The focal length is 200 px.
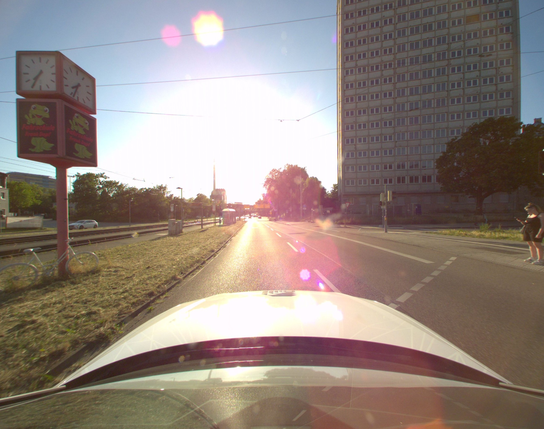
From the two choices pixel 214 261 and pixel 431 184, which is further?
pixel 431 184

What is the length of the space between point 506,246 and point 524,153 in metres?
19.0

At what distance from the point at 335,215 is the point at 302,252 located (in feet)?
105

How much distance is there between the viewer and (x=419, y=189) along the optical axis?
122 ft

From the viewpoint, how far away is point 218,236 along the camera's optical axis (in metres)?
14.4

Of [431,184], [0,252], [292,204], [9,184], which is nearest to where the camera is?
[0,252]

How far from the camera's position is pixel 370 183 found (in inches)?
1547

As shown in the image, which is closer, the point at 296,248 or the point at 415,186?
the point at 296,248

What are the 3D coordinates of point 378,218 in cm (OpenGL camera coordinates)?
(1320, -65, -2620)

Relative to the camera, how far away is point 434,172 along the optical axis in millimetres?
36676

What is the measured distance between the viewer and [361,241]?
34.1 ft

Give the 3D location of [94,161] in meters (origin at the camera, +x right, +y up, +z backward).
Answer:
(-4.89, 1.38, -5.48)

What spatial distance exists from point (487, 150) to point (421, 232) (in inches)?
567

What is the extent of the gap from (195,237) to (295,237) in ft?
24.2

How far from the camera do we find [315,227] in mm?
23342

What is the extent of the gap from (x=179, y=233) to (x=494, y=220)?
32.9 metres

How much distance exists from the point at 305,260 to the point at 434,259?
3.82 metres

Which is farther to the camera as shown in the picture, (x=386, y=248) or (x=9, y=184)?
(x=9, y=184)

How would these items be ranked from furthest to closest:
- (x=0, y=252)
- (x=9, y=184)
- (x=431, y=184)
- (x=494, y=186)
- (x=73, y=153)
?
(x=9, y=184) > (x=431, y=184) > (x=494, y=186) > (x=0, y=252) > (x=73, y=153)

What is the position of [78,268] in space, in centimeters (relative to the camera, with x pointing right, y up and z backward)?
(-524, -144, -541)

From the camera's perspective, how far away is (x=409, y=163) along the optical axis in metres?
37.8

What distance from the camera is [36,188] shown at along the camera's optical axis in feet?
254

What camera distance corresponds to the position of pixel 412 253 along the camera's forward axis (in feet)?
23.4
